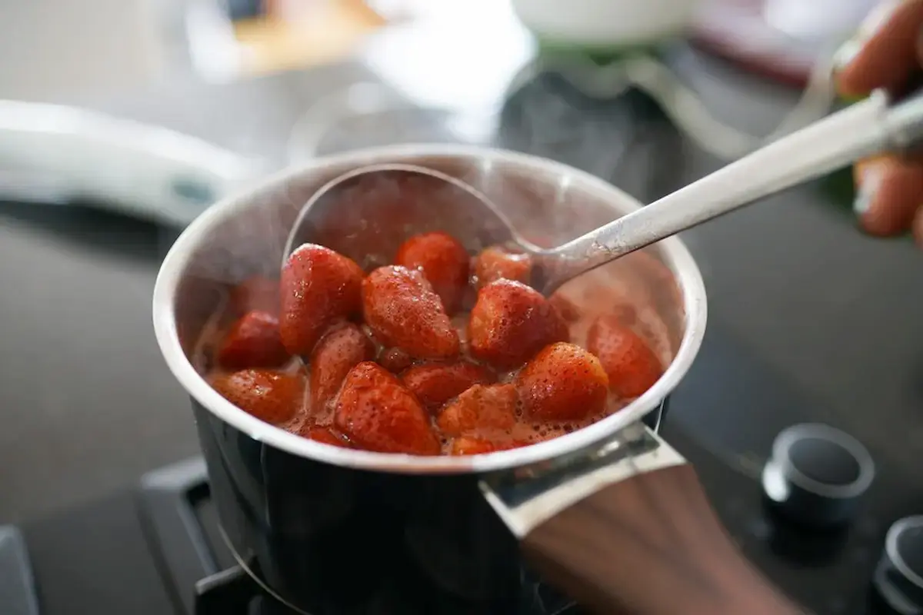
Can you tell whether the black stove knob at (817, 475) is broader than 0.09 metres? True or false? False.
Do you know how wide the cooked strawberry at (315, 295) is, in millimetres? 26 millimetres.
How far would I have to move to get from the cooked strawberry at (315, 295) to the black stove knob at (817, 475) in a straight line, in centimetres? 18.5 centimetres.
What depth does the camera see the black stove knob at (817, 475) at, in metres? 0.452 metres.
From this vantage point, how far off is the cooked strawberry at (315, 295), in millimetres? 410 millimetres.
